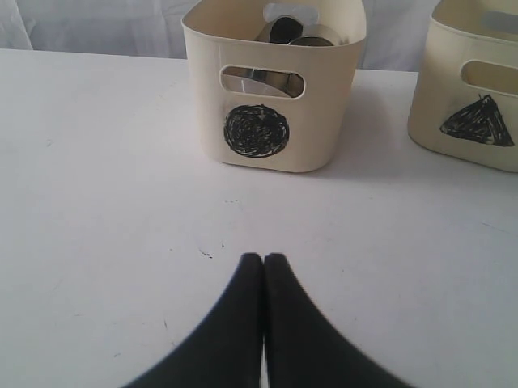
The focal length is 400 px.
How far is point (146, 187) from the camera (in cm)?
40.7
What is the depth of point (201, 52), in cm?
36.3
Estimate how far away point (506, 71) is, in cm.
43.0
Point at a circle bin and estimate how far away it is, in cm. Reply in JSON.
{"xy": [324, 122], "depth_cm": 39.4}
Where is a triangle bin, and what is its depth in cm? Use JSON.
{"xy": [477, 98], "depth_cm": 40.5}
